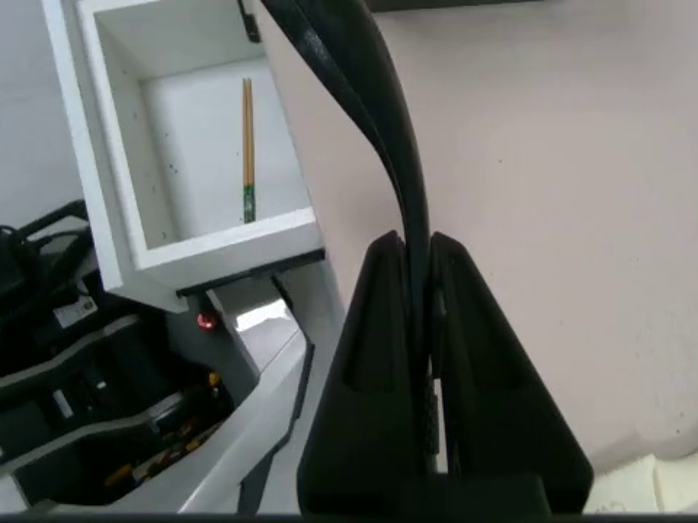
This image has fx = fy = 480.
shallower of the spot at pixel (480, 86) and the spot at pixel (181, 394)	spot at pixel (480, 86)
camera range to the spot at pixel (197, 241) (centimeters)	50
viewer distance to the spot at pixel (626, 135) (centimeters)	23
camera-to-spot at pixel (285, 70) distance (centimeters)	23
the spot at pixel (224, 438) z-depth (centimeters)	72
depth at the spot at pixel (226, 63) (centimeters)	68
